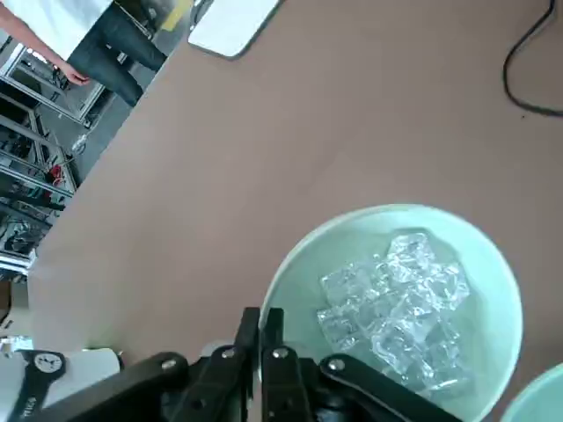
Q1. Of pixel (x=265, y=25) and pixel (x=309, y=214), which is a longer way from the camera?
A1. It's pixel (x=265, y=25).

Q2. distance camera pixel (x=393, y=197)
Roughly is fine.
A2. About 17 inches.

Q3. Am I right that pixel (x=204, y=168) is closer to the camera than pixel (x=111, y=214), or not?
A3. yep

Q4. Tell me the distance between the camera and pixel (x=244, y=25). Roughly is fine.
A4. I'd say 32 inches.

Q5. How much distance lies between pixel (x=204, y=168) and pixel (x=116, y=323), point to point? Roughly is fine.
A5. Around 14 inches, point to point.

